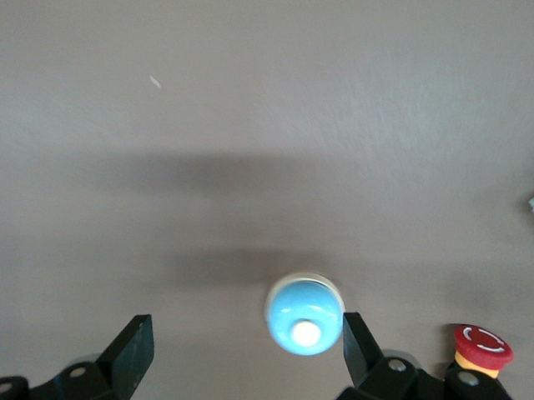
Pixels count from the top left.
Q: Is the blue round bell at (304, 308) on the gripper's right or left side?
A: right
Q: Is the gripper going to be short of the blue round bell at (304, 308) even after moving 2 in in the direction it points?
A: yes
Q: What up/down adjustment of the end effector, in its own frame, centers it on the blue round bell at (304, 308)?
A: 1.2 in down
